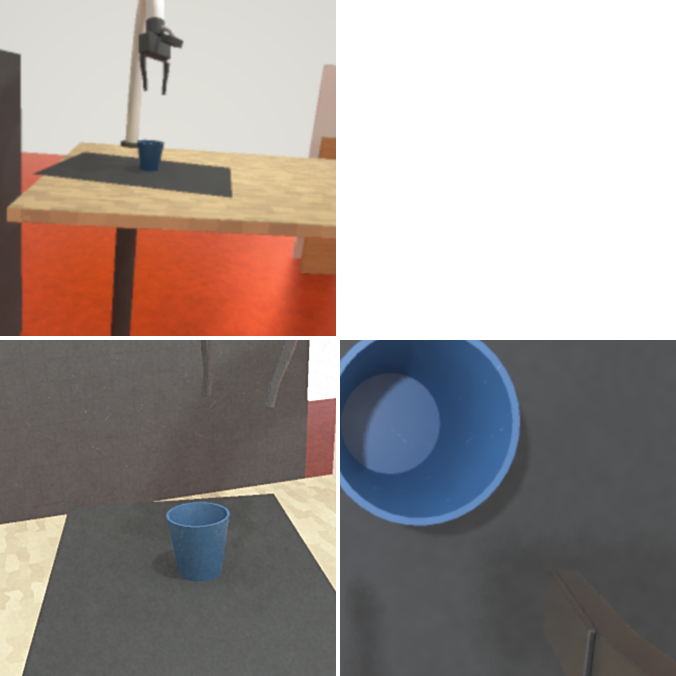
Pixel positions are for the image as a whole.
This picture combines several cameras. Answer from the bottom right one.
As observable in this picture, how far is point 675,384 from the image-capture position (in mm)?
406

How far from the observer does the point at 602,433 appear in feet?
1.302

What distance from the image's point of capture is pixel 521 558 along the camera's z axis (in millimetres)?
391

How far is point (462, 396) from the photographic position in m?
0.330
